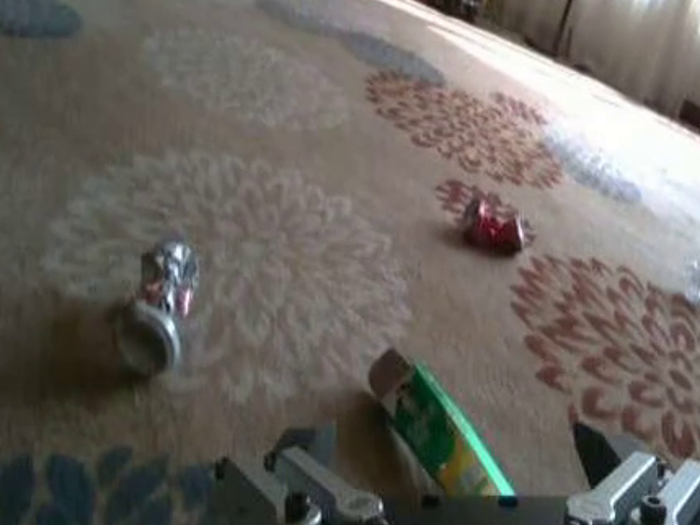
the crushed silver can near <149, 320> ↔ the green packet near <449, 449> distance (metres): 0.282
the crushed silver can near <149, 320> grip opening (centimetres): 5.3
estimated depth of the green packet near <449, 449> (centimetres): 49.8
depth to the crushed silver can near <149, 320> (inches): 18.1
